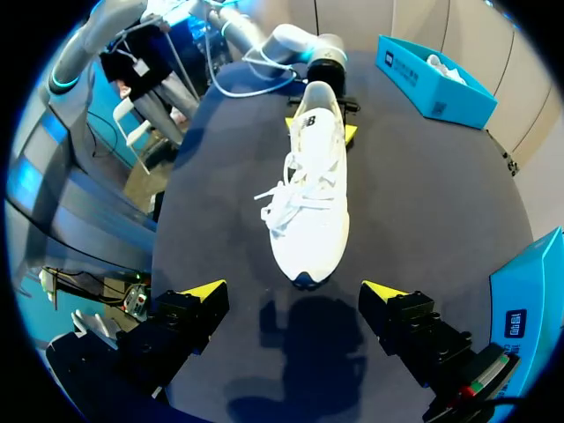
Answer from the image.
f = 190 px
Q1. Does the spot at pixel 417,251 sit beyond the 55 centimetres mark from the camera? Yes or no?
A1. no

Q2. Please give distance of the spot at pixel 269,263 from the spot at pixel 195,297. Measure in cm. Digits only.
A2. 18.1

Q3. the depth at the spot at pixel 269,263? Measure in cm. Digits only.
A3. 25.7

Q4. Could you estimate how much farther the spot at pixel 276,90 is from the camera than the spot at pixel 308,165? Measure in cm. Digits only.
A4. 23.4

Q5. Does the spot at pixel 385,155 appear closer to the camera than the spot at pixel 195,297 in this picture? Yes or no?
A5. no

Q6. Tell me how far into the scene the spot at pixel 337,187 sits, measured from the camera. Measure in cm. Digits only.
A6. 20.8

